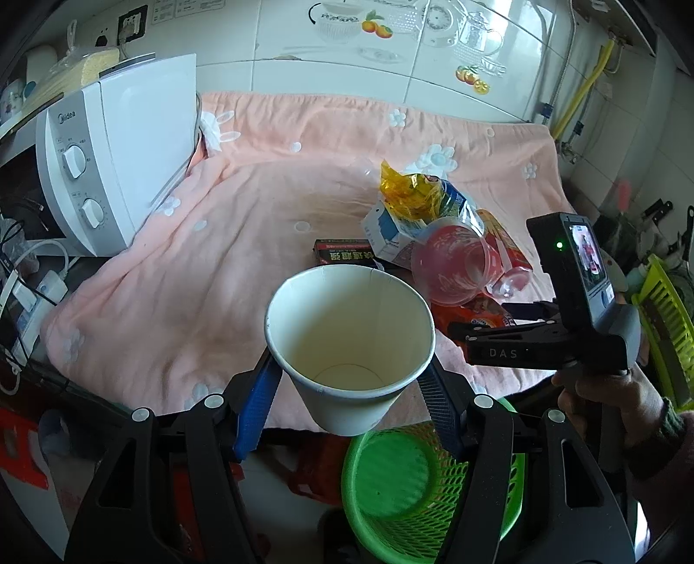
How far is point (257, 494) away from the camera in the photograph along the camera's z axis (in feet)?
2.129

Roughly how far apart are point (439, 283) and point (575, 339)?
6.38 inches

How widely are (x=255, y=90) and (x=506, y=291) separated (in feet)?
1.933

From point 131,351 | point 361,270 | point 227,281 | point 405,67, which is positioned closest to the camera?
point 361,270

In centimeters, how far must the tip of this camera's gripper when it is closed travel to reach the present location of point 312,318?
2.5

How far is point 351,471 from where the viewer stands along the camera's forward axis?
9.07 inches

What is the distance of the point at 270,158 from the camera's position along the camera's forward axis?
500 millimetres

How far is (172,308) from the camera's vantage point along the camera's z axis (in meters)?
0.247

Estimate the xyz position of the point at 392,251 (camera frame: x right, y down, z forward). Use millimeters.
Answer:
(48, -31, 293)

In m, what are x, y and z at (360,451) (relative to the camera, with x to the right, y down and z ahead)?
(0.013, 0.191, 0.253)

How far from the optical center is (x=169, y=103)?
0.885 ft

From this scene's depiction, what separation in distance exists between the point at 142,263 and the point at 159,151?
0.562ft

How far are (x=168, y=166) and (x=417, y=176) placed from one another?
0.376 metres

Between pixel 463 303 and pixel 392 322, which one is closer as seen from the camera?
pixel 392 322

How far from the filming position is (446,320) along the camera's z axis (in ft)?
0.849

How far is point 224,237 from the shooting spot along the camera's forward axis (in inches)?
13.10

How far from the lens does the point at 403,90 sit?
459 mm

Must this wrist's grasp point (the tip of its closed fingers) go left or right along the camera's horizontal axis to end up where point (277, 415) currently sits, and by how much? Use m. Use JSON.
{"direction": "left", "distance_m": 0.059}

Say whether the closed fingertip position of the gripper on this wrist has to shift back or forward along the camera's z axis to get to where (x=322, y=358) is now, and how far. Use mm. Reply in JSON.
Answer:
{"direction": "forward", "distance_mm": 25}

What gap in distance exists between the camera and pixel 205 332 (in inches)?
9.31

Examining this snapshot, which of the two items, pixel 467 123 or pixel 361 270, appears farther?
pixel 467 123

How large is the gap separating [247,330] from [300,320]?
0.143m

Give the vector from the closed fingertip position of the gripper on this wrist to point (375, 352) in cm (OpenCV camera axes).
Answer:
(1.6, 0.6, 1.9)

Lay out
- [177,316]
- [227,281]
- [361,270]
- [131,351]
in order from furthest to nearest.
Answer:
[227,281] > [177,316] > [131,351] > [361,270]

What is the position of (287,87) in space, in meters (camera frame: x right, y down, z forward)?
(-0.125, -0.393, 0.431)

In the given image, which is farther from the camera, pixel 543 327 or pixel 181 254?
pixel 181 254

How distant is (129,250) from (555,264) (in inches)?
16.58
